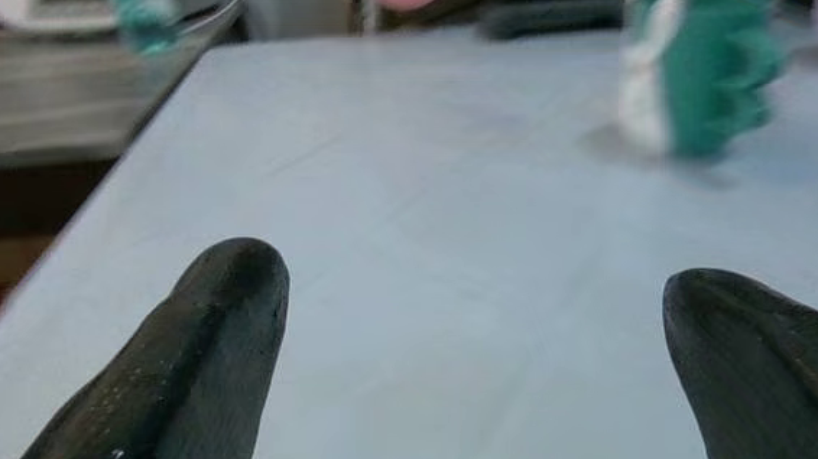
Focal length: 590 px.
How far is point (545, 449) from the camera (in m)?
0.18
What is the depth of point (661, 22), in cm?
31.8
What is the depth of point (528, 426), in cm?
19.3
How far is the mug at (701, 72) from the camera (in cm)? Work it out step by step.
Physical size ≈ 8.4 cm
Edge pixels: (623, 66), (773, 79)
Size in the image = √((773 - 623)² + (79 - 66)²) = 151 px
Depth = focal length · physical size / size in the image = 590 · 8.4 / 151 = 32.8 cm
